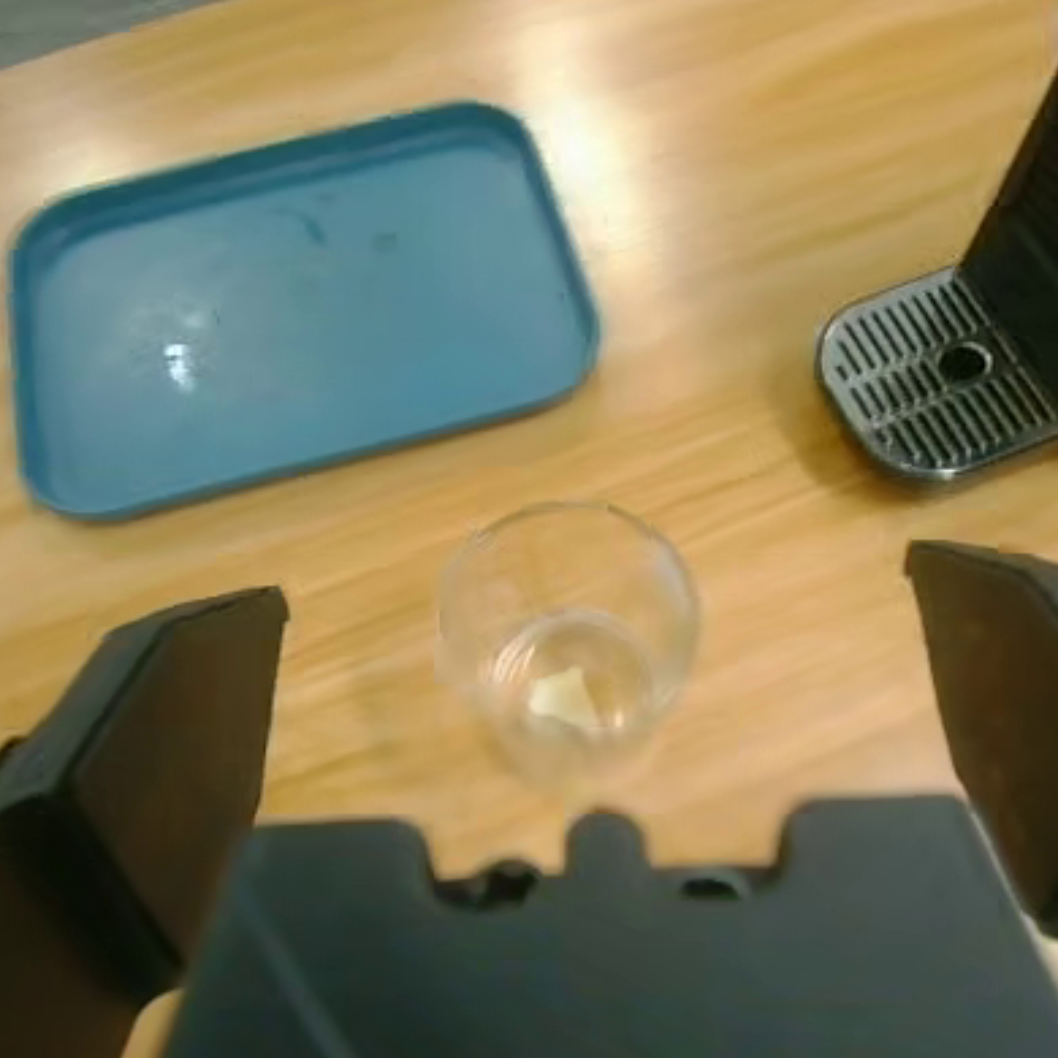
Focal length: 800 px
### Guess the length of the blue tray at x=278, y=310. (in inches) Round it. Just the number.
10

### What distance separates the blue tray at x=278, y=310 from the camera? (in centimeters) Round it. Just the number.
35

